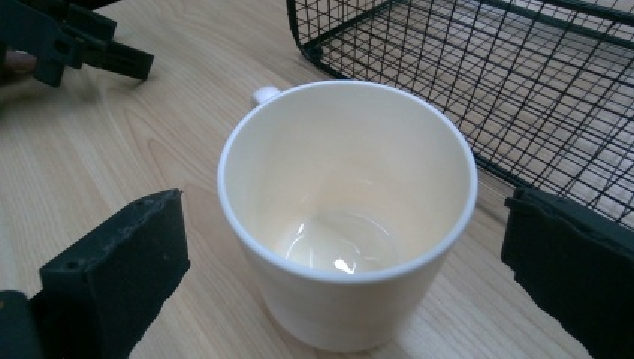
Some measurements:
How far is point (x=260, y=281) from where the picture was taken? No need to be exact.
11 centimeters

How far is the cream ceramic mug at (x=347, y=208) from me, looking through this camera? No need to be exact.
18 centimeters

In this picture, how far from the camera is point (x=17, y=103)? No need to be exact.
28 centimeters

